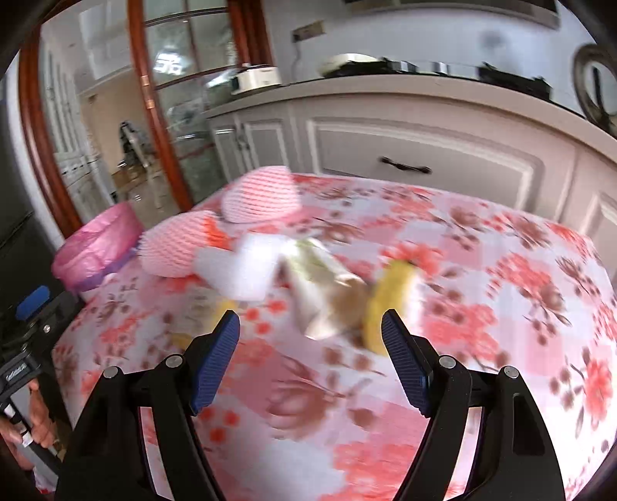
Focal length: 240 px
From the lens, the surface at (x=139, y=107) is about 3.530 meters away.
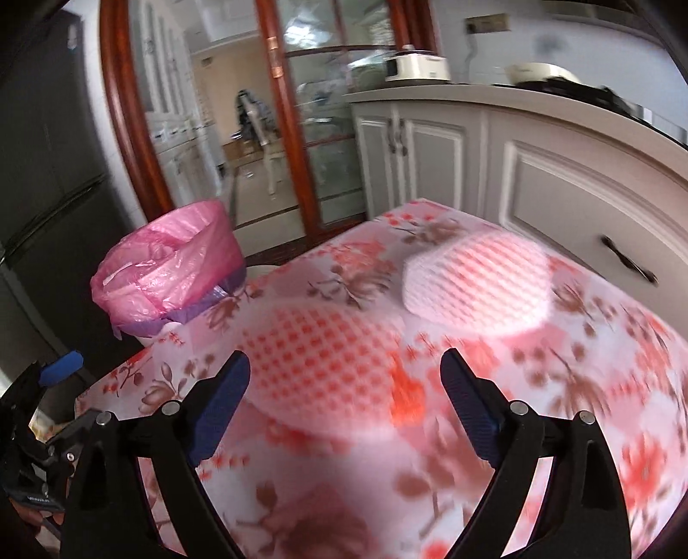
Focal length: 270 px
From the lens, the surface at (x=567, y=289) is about 0.213 meters away.
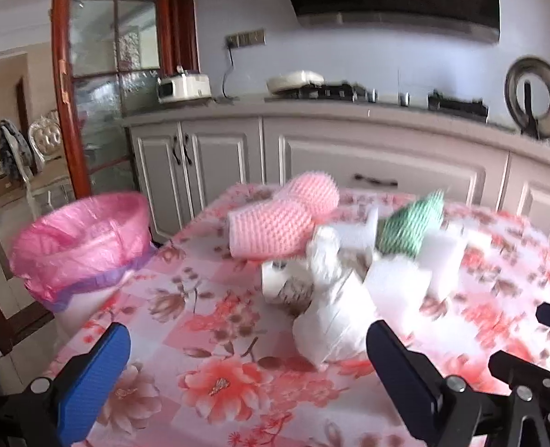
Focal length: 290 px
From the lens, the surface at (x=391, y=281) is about 0.268 meters away.
